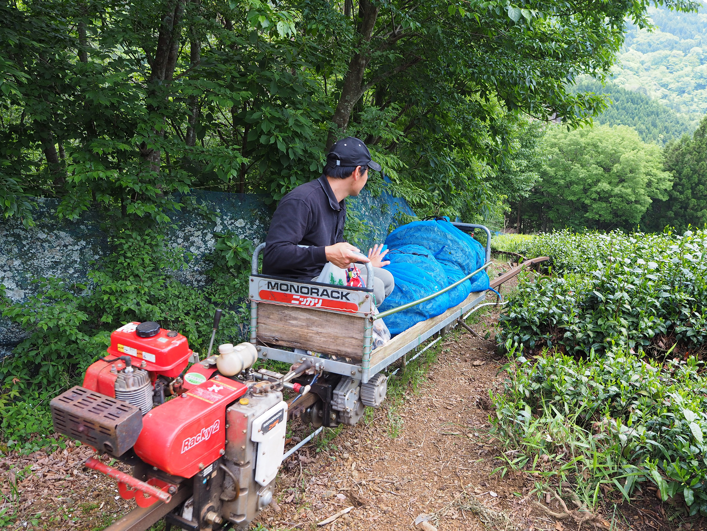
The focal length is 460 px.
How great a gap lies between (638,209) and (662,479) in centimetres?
4873

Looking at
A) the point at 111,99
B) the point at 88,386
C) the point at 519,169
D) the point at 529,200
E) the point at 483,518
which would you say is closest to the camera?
the point at 88,386

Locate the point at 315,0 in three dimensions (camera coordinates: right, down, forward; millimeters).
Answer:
(-371, -2581, 4516)

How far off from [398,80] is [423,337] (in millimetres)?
4050

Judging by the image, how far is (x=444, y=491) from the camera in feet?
9.69

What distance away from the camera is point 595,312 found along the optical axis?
456cm

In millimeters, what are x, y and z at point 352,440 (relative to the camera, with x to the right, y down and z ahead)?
(-8, 1321, 3508)

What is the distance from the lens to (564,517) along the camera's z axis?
2670 millimetres

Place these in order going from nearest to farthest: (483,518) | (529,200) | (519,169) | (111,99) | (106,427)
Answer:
(106,427), (483,518), (111,99), (519,169), (529,200)

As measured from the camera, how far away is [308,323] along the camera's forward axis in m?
2.96

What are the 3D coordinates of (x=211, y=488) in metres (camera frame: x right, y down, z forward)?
(-0.63, 0.98, 2.05)

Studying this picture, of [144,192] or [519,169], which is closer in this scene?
[144,192]

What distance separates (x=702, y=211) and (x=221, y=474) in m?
50.0

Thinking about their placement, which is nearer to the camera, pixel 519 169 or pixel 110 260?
pixel 110 260

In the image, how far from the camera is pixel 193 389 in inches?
82.7

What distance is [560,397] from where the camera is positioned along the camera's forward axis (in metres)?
3.42

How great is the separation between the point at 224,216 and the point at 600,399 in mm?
3758

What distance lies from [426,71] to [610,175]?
155ft

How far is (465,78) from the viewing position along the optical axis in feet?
20.7

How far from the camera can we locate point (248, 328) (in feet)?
16.6

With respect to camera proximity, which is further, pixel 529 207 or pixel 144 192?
pixel 529 207

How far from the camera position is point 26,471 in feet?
9.86

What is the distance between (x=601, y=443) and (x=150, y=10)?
16.7 ft
